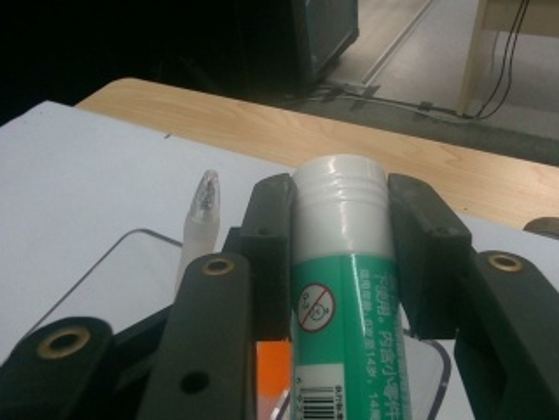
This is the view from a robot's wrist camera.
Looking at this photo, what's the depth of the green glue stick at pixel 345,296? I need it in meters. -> 0.069 m
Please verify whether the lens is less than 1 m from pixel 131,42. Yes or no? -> no
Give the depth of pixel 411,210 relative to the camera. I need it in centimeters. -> 7.5 cm
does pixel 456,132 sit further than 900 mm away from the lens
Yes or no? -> yes
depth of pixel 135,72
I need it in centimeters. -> 139.0 cm
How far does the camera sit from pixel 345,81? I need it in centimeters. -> 173.7 cm
